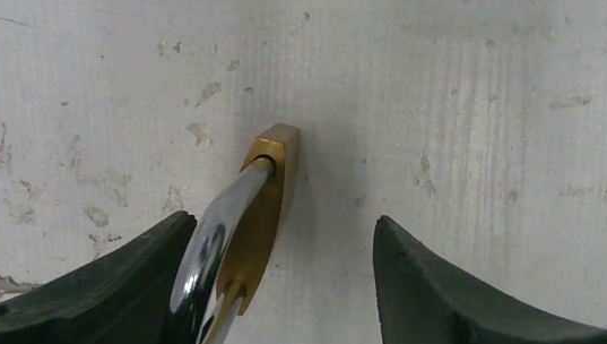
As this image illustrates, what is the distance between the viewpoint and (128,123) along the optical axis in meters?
0.191

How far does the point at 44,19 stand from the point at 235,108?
0.082 metres

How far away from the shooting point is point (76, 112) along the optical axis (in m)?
0.192

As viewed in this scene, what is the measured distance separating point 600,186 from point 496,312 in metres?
0.132

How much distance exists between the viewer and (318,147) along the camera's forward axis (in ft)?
0.613

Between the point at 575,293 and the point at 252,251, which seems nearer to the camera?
the point at 252,251

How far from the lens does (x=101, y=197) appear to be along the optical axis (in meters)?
0.198

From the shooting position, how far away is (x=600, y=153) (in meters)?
0.179

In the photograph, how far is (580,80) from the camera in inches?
6.89

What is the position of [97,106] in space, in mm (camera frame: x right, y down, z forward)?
(-81, -26, 191)

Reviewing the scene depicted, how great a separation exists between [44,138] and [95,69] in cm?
3.6

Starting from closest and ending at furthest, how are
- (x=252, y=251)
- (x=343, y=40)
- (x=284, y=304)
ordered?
(x=252, y=251), (x=343, y=40), (x=284, y=304)

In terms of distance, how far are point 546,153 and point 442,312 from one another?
4.94 inches

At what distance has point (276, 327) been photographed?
201mm

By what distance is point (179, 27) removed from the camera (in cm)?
18.3

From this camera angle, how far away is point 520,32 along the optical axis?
0.570 ft

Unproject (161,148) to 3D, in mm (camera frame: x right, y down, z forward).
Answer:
(-56, -9, 192)

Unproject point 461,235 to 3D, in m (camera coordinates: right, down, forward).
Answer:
(0.061, 0.025, 0.189)

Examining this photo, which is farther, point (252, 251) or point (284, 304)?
point (284, 304)

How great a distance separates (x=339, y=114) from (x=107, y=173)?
0.095 meters

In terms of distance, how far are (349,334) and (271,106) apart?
0.097 m

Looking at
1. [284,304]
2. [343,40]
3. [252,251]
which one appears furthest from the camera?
[284,304]
